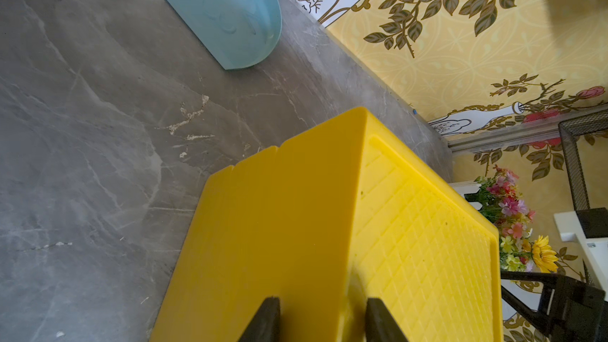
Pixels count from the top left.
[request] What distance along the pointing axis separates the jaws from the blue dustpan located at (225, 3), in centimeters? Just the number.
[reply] 29.9
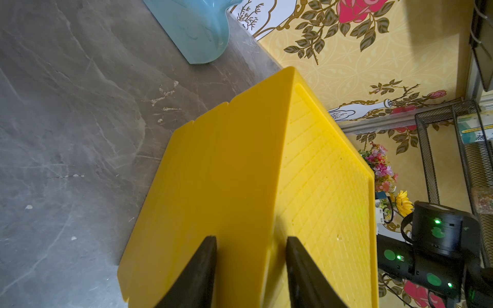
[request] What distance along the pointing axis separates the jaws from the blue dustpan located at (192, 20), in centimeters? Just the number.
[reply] 31.8
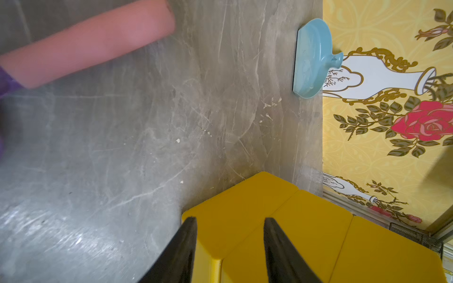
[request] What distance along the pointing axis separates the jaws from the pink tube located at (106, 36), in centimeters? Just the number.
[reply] 5.5
